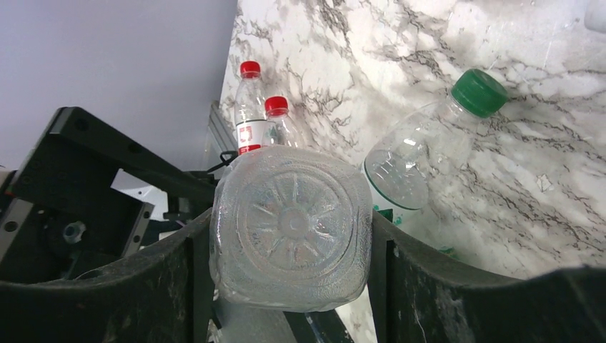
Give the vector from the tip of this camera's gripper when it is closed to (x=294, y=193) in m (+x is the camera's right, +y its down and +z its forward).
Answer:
(0.003, -0.011, -0.029)

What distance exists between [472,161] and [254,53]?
0.441m

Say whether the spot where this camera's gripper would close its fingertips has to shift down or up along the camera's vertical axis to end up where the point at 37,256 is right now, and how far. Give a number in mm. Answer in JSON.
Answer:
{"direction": "down", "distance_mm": 33}

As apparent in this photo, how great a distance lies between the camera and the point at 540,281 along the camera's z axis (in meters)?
0.040

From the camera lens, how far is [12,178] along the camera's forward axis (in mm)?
179

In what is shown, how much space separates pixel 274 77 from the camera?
19.62 inches

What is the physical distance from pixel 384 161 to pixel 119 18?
59.5cm

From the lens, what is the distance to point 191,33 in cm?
64.5

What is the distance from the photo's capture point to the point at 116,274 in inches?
2.81

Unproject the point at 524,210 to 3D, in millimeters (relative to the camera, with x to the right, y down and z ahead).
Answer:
(152, 25, 212)

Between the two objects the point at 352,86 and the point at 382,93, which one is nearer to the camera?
the point at 382,93

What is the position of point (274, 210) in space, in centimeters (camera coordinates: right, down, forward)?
(-1.2, 1.4, 12.0)

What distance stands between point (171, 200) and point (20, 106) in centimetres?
38.8

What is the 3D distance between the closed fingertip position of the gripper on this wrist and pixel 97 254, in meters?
0.155

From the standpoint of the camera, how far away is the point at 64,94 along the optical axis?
61.0cm

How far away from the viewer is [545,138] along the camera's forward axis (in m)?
0.200

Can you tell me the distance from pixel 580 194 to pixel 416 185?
0.348 ft

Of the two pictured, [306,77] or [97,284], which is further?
[306,77]

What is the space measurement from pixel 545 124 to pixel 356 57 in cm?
19.9

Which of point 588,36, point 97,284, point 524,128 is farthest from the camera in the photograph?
point 524,128

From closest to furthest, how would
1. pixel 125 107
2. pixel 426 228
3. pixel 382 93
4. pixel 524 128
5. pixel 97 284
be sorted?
pixel 97 284 → pixel 524 128 → pixel 426 228 → pixel 382 93 → pixel 125 107

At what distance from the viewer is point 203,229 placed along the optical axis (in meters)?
0.113

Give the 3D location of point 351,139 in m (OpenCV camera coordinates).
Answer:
(0.053, -0.039, 0.355)

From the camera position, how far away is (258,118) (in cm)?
47.0

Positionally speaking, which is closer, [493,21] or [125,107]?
[493,21]

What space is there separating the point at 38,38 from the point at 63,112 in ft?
1.686

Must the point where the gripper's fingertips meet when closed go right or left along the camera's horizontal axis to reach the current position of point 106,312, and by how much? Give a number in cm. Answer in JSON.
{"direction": "left", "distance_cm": 3.1}
